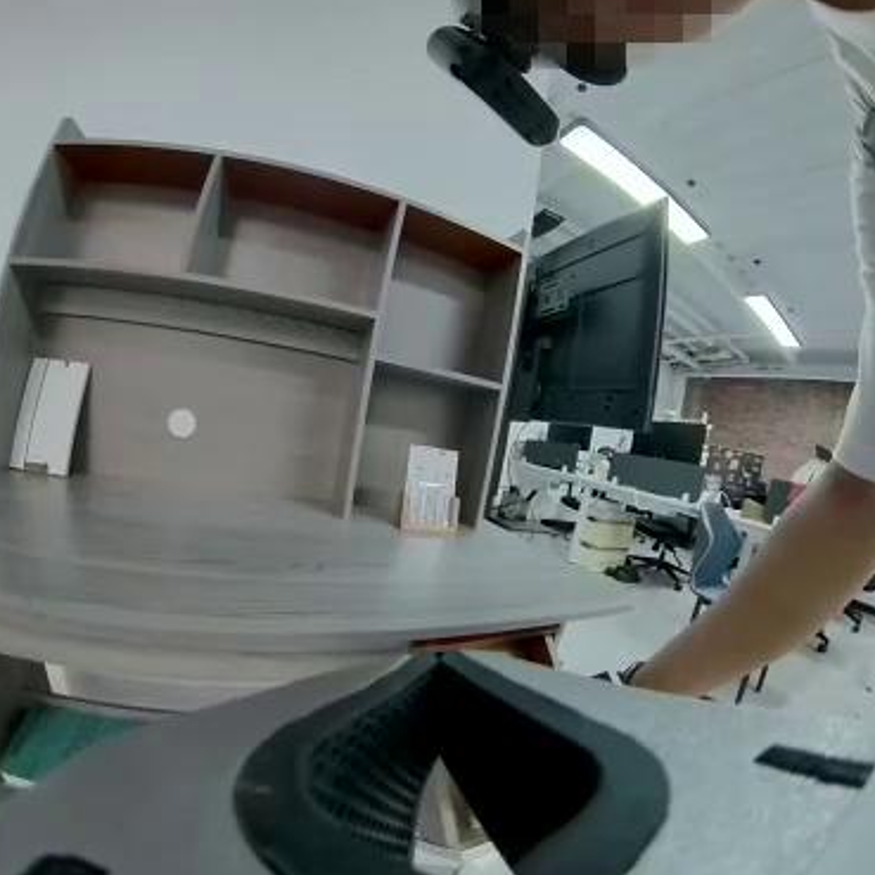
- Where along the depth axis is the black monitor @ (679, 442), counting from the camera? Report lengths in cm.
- 221.0 cm
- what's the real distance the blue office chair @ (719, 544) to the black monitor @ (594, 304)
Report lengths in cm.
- 127.6 cm
